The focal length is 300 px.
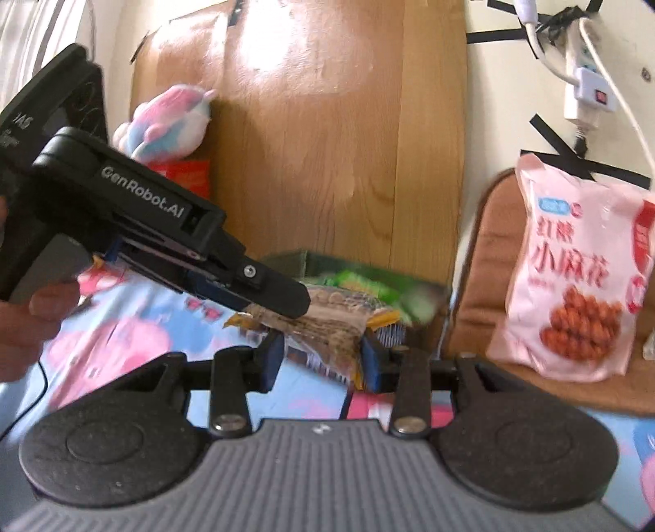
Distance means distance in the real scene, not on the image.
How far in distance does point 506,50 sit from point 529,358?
1.315ft

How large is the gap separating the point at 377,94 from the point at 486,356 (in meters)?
0.361

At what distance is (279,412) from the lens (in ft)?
0.755

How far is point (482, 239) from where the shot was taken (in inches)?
14.15

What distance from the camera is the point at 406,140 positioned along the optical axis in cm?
36.2

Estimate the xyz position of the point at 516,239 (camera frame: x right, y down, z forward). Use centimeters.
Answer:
(25.1, -2.8, 33.0)

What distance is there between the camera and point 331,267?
38.8 centimetres

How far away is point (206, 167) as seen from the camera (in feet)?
1.640

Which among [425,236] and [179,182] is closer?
[425,236]

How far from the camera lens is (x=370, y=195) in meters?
0.412

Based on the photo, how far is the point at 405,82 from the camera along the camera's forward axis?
338mm

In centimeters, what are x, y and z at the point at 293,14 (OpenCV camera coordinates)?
(-4.2, -40.3, 37.5)

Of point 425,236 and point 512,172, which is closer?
point 512,172

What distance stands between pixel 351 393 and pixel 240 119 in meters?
0.454

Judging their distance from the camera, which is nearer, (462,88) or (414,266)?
(462,88)

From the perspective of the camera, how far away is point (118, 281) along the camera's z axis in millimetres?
445

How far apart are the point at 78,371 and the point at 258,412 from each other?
7.74 inches

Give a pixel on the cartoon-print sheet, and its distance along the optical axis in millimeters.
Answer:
[135,340], 298 millimeters
